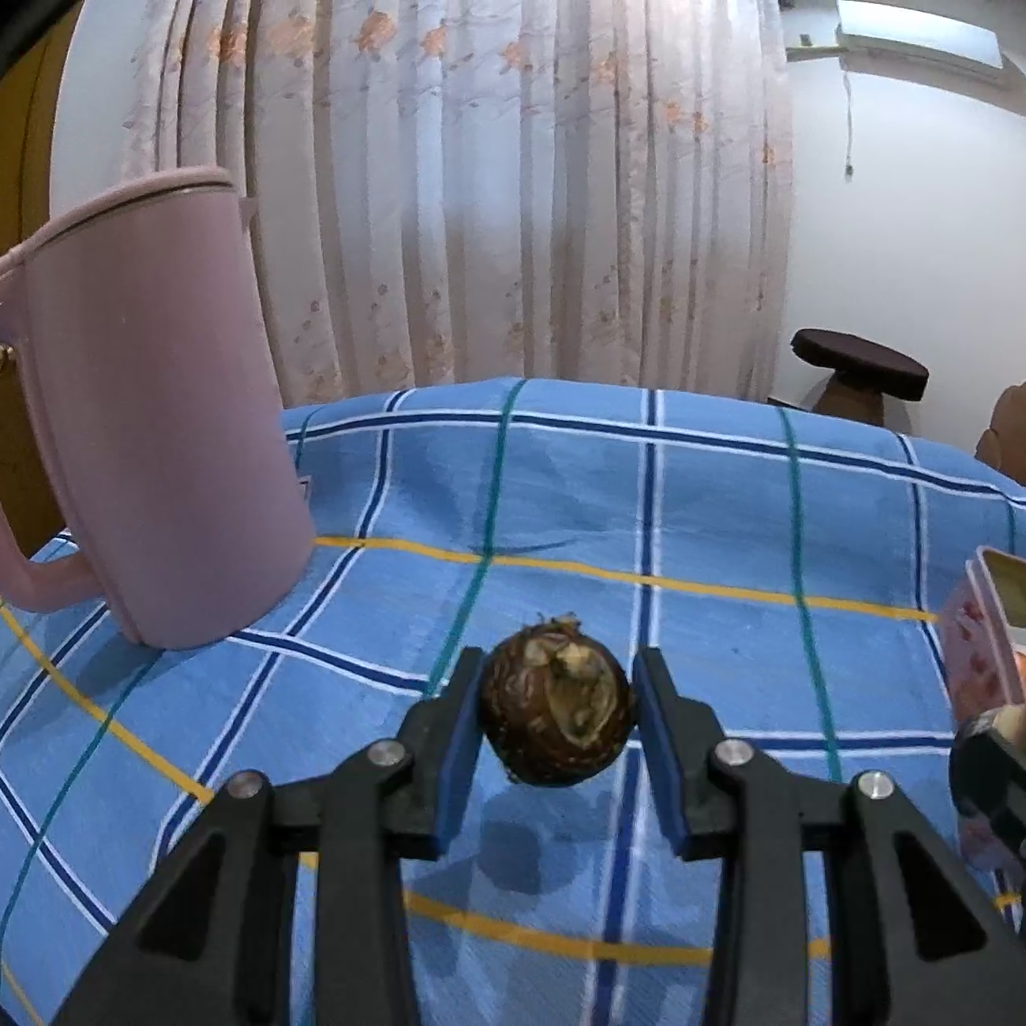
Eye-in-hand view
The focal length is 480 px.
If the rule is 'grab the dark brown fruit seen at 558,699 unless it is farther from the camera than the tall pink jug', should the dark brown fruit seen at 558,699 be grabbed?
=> yes
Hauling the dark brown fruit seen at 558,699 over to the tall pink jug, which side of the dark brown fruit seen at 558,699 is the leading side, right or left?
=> left
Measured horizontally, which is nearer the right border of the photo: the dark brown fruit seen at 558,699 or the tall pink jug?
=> the dark brown fruit
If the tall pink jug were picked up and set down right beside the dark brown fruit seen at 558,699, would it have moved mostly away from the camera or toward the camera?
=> toward the camera
